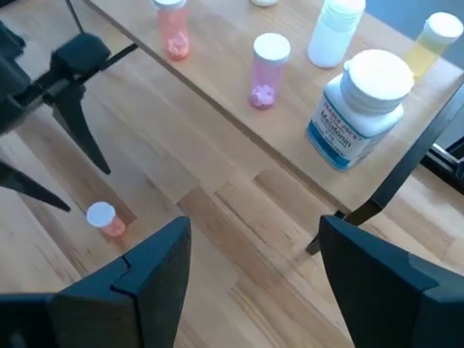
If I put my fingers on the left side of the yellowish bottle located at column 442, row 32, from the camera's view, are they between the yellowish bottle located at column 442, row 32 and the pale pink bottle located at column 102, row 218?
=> yes
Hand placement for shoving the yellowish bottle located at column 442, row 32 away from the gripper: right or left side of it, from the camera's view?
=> left
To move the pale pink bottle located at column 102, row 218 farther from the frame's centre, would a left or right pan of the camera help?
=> right
